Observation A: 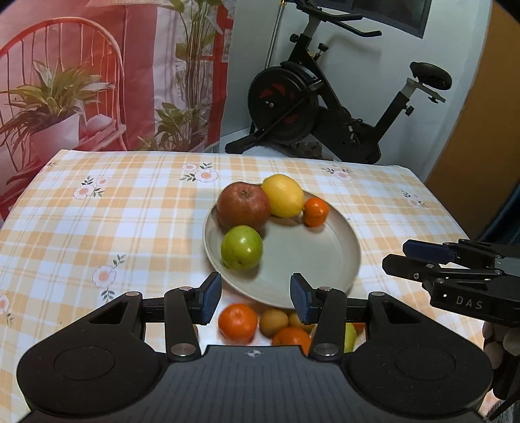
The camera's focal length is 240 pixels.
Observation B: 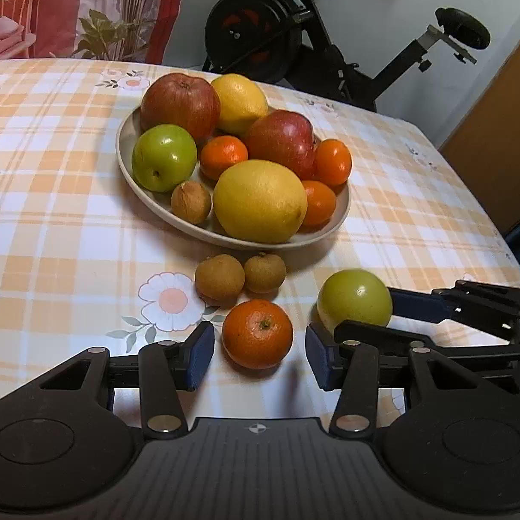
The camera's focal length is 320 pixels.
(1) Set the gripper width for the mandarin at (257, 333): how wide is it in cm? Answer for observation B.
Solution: 3.6
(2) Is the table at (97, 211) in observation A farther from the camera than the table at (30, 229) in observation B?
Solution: yes
